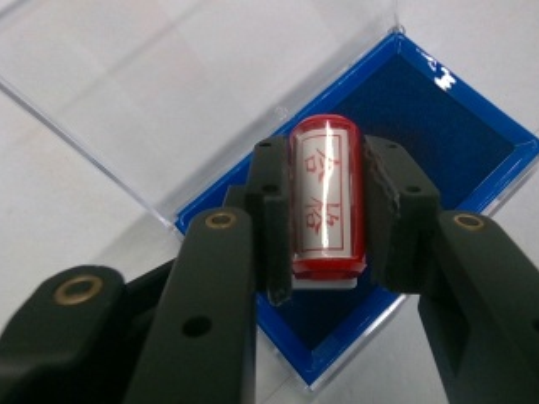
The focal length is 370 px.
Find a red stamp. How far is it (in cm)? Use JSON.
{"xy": [325, 197], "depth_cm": 10.2}
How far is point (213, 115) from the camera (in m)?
0.179
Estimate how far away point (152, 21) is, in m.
0.198
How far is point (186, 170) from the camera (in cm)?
17.1
